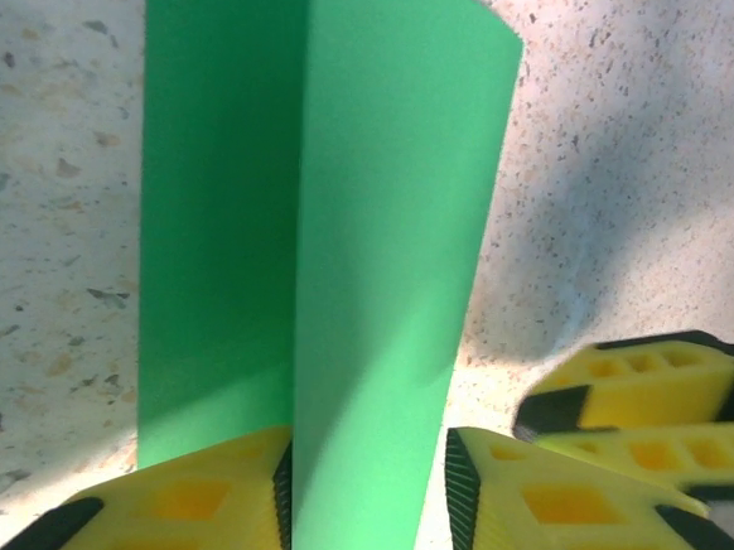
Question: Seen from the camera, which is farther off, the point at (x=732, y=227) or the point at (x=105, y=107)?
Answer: The point at (x=732, y=227) is farther.

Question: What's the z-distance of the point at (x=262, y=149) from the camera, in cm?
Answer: Looks like 9.4 cm.

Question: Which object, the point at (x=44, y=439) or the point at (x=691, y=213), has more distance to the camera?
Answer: My answer is the point at (x=691, y=213).

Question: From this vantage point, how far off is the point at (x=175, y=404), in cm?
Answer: Roughly 10.0 cm.

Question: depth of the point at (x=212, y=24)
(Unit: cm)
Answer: The camera is 8.2 cm from the point at (x=212, y=24).

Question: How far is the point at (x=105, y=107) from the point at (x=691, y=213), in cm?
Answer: They're about 29.1 cm apart.

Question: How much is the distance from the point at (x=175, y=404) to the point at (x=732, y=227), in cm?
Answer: They're about 37.3 cm apart.

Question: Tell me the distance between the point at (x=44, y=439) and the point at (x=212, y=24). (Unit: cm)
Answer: About 7.8 cm apart.

